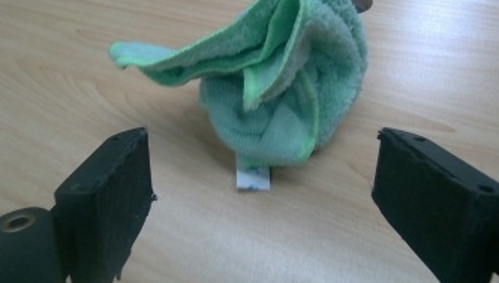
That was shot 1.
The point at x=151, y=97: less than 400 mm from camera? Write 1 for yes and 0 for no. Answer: 1
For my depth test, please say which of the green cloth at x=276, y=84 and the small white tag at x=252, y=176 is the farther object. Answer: the small white tag
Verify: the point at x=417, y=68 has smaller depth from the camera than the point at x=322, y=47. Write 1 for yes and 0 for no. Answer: 0
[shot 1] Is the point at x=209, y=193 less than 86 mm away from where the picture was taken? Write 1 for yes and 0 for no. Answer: 0
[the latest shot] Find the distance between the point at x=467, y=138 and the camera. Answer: about 212 mm
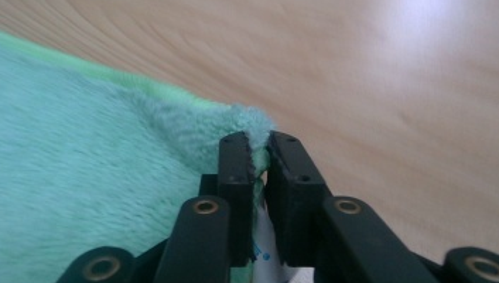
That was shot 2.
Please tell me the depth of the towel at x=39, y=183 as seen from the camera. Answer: about 119 mm
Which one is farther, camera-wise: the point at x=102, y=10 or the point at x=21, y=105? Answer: the point at x=102, y=10
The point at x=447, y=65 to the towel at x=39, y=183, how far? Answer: about 203 mm
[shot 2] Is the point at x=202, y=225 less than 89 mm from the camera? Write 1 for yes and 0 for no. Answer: 1
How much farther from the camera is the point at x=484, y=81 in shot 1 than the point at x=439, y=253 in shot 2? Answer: 125 mm
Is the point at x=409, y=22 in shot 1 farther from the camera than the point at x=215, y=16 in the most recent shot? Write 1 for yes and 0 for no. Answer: 1
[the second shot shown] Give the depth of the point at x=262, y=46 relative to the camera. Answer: about 166 mm
